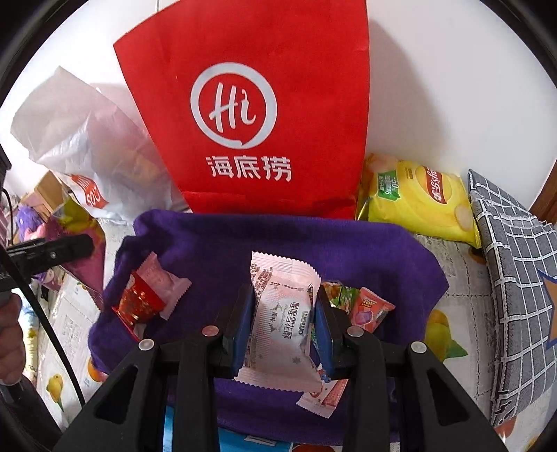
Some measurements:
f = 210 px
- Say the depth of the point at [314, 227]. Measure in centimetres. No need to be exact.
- 22 centimetres
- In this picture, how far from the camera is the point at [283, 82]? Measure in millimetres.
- 128 millimetres
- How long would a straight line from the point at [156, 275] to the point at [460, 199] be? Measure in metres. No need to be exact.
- 0.40 metres
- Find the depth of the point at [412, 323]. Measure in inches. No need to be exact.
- 6 inches
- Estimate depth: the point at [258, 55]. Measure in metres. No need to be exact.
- 0.11 metres
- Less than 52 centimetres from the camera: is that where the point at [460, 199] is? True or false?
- true
